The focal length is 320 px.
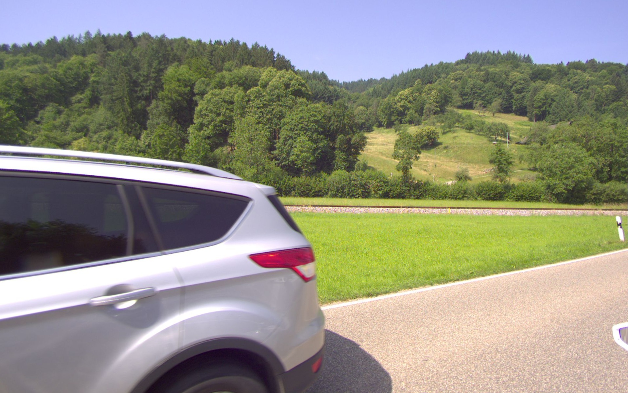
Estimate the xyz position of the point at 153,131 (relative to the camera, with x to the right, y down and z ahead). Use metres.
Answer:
(-31.75, -12.50, 62.64)

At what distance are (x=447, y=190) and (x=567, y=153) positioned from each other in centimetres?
2282

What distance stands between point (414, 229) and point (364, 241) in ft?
54.3

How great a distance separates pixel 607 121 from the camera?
72497mm

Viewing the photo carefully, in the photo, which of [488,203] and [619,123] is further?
[619,123]

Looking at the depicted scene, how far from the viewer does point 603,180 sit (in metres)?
64.3

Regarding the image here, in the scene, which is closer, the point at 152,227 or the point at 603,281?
the point at 152,227

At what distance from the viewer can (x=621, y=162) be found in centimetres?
7120

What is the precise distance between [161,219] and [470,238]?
622 inches

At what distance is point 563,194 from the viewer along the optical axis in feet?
219

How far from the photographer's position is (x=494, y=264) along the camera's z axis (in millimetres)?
7830

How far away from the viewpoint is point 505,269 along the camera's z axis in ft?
23.7

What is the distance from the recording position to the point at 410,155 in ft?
227

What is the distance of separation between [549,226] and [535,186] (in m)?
56.5

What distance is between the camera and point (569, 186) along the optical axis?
220 ft

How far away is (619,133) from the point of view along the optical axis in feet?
237

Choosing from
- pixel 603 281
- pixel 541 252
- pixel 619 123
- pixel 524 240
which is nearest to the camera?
pixel 603 281

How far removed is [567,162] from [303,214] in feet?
255

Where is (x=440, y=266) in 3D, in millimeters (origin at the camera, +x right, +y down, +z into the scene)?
(2978, 1565, 7756)

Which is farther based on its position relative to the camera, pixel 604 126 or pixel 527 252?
pixel 604 126

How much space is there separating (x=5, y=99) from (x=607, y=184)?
11953 centimetres

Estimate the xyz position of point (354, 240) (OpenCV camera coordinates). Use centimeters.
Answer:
(25, 26, 212)

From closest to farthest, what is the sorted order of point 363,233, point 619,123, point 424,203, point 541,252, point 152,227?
point 152,227 → point 363,233 → point 541,252 → point 424,203 → point 619,123
